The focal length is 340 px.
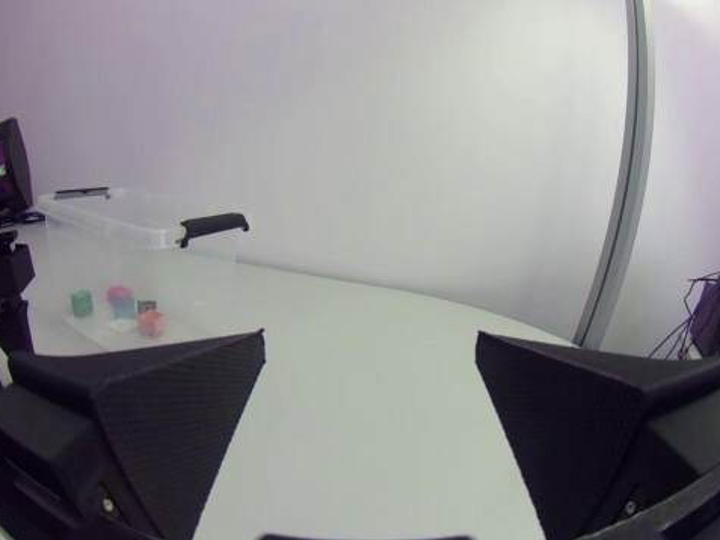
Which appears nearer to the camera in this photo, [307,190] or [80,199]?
[80,199]

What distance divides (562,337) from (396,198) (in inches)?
25.79

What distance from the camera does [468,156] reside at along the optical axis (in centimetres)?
74.2

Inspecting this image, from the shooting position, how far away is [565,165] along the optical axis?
74.5cm

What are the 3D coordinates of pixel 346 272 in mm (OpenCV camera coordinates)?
(-33, 6, 822)

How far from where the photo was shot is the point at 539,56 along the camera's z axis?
0.659 m

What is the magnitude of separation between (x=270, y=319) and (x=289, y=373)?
15.5 centimetres

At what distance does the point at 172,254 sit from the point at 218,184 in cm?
50.4

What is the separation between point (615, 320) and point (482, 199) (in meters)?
0.685

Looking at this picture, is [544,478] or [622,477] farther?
[544,478]

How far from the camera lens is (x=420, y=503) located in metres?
0.246

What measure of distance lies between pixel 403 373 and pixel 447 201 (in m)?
0.461

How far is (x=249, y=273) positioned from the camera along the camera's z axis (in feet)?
2.381

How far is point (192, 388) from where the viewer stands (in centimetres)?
7.0

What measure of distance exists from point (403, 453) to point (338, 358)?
0.189m

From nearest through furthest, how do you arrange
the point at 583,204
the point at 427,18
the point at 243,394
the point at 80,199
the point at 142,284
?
the point at 243,394, the point at 142,284, the point at 80,199, the point at 427,18, the point at 583,204

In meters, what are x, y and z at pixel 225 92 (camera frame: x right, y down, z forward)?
(-0.322, -0.413, 0.689)

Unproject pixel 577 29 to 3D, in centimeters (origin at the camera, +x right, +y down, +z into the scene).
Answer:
(59.3, -65.6, 62.4)

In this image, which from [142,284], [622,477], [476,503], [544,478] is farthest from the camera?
[142,284]

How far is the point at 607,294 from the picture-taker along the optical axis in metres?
0.583

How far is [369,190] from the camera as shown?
765 mm

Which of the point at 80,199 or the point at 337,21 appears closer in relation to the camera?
the point at 80,199

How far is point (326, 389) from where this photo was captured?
39.4 centimetres
